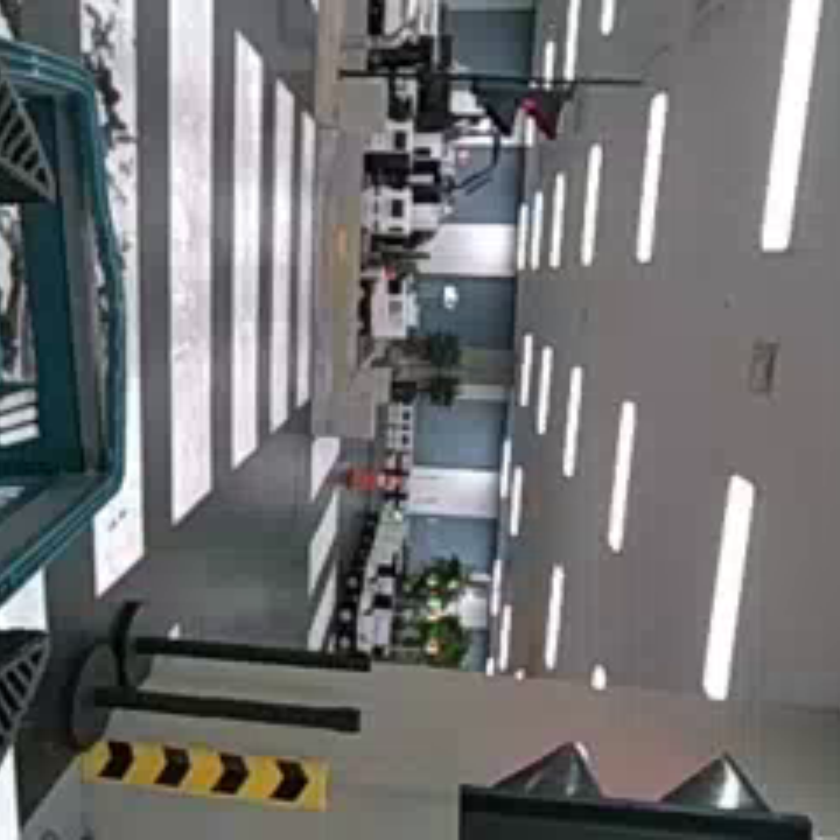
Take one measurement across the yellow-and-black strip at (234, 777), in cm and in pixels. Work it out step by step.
Actual size ≈ 79.3 cm
Edges: (81, 762), (325, 787)
Apparent size = sqrt((325 - 81)^2 + (787 - 762)^2) = 245 px
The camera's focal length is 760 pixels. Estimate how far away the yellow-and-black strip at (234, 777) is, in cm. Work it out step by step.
Distance = focal length * actual size / apparent size = 760 * 79.3 / 245 = 246.0 cm
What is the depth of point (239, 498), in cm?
430.4
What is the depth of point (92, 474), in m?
0.386
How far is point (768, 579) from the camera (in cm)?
357.0
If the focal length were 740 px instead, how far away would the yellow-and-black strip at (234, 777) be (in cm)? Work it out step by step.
Distance = focal length * actual size / apparent size = 740 * 79.3 / 245 = 239.5 cm
